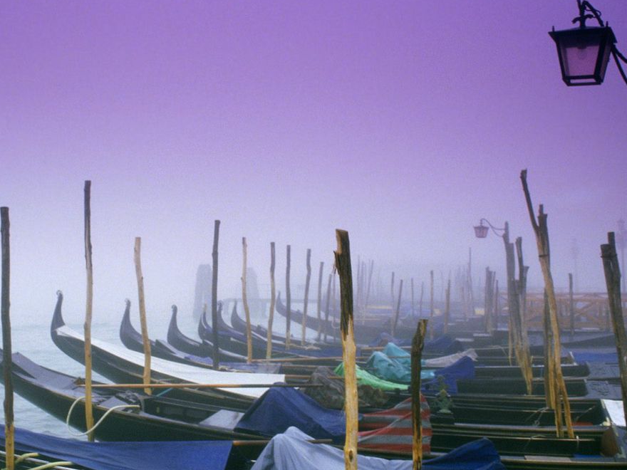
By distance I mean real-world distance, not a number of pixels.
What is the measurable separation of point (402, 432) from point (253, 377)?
10.5ft

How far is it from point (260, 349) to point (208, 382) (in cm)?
566

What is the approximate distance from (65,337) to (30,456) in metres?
4.48

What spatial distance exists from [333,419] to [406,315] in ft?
61.1

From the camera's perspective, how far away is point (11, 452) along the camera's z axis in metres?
4.37

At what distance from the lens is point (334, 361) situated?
1077cm

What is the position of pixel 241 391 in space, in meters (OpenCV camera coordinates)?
(-0.91, 1.97, 7.09)

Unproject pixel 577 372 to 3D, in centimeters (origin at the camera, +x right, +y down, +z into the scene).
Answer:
(401, 209, 881)

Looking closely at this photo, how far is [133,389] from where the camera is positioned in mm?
7672

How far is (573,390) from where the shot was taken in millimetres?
7959

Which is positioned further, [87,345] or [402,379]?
[402,379]

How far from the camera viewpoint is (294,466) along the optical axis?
12.5ft

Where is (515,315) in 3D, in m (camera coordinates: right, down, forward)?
(3.37, 1.33, 9.57)

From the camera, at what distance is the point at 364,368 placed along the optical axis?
796cm

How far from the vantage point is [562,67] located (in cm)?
268

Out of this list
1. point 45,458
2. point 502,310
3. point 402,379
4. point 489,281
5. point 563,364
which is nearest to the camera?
point 45,458

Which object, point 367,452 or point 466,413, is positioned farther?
point 466,413

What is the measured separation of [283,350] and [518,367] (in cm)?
544

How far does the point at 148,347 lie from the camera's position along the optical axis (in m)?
7.06

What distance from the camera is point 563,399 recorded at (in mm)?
5528

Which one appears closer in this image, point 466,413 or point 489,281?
point 466,413

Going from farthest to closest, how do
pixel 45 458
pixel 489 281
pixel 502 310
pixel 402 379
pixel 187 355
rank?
pixel 502 310 > pixel 489 281 > pixel 187 355 > pixel 402 379 > pixel 45 458

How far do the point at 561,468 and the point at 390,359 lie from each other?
131 inches
